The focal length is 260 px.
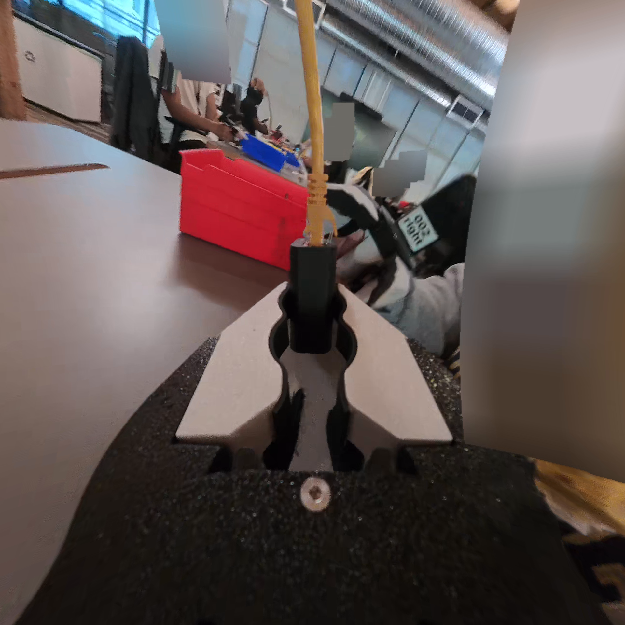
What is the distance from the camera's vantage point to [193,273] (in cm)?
30.9

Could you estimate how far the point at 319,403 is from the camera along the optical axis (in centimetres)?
22.7

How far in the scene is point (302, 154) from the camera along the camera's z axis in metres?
2.851

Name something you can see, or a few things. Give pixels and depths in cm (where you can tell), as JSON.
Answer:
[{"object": "small black switch", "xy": [312, 304], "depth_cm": 11.7}, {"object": "yellow ethernet cord", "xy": [312, 101]}, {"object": "red bin", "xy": [236, 209], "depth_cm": 36.1}, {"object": "blue bin", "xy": [263, 152], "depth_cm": 168.9}, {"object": "dark table", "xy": [84, 270], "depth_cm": 23.9}]

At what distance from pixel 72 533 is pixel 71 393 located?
5.63 inches

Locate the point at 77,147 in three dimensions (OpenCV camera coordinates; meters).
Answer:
(-0.440, -0.308, 0.490)

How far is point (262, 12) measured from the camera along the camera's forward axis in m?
4.868

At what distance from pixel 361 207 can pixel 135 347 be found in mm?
210

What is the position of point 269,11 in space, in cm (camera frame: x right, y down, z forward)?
(-80.6, -558.9, 486.5)

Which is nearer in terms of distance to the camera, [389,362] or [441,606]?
[441,606]

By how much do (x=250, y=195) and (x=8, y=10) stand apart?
3664 mm

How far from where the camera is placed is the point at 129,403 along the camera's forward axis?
0.532 ft

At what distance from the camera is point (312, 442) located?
7.61 inches

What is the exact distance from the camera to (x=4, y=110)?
2326mm

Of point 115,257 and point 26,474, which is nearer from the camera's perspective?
point 26,474

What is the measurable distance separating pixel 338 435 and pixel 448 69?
594.3 centimetres

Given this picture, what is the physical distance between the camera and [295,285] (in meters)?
0.116

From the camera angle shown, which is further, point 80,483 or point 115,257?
point 115,257
